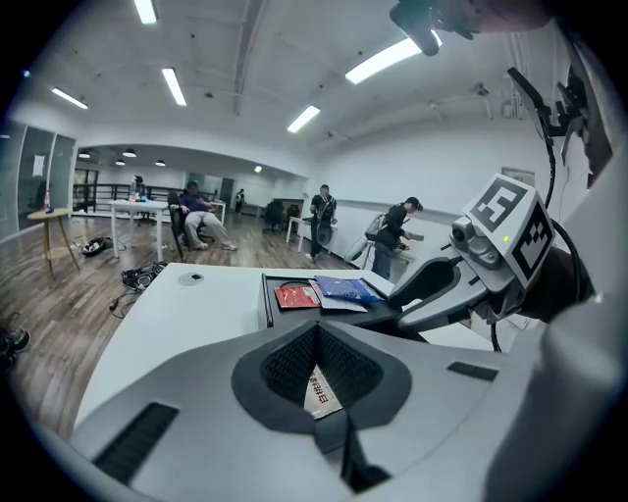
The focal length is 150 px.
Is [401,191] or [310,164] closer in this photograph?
[401,191]

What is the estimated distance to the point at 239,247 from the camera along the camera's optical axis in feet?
8.960

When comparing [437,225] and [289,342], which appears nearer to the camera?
[289,342]

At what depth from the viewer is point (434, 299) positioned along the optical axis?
12.3cm

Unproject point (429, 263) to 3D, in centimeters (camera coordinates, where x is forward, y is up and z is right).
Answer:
(16.0, -1.8, 14.4)

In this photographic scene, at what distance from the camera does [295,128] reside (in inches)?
108.91

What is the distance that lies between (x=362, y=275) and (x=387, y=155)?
112.10 inches

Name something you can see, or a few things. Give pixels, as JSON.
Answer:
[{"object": "beige packet", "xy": [321, 392]}]

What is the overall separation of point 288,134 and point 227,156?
181.2 cm

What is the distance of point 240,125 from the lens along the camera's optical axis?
2.936 metres

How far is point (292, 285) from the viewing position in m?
0.269

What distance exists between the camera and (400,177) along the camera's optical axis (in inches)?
86.70

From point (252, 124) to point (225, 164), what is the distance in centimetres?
153.7

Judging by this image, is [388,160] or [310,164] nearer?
[388,160]

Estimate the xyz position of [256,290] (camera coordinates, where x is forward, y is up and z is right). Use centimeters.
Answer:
(34.5, -10.3, -14.4)

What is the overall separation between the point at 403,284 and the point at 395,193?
105.53 inches

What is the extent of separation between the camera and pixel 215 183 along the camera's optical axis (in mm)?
3982

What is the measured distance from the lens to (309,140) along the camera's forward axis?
368.7 centimetres
